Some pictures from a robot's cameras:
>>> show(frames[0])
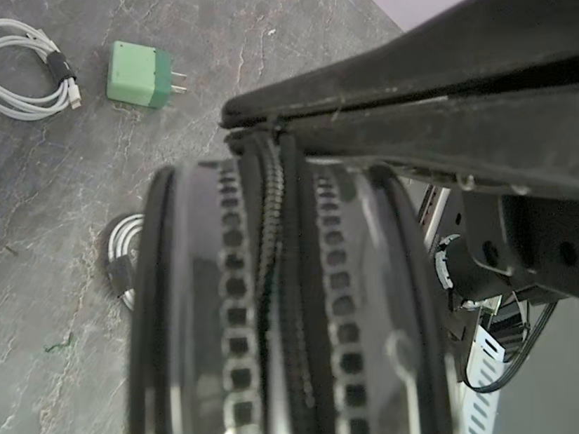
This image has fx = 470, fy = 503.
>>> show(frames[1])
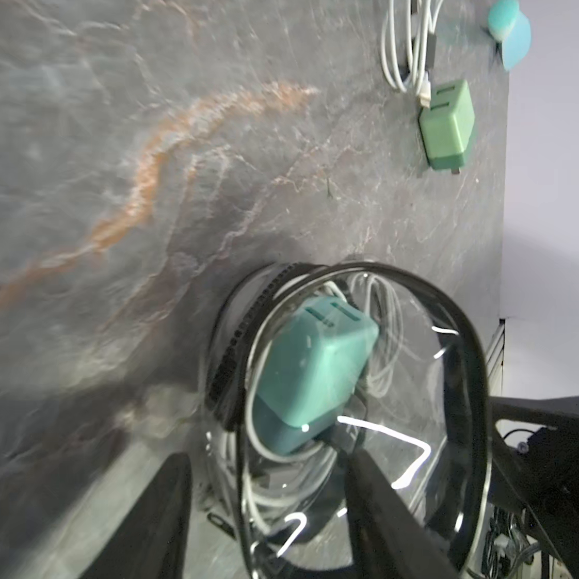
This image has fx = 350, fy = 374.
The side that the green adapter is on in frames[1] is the right.
